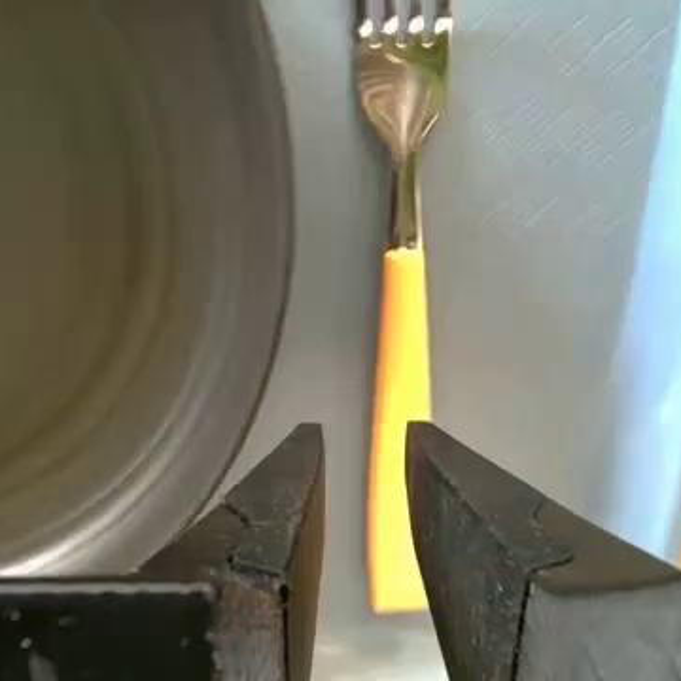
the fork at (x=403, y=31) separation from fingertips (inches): 4.2
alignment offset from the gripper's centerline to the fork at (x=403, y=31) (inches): 0.5 right; 2.9 up
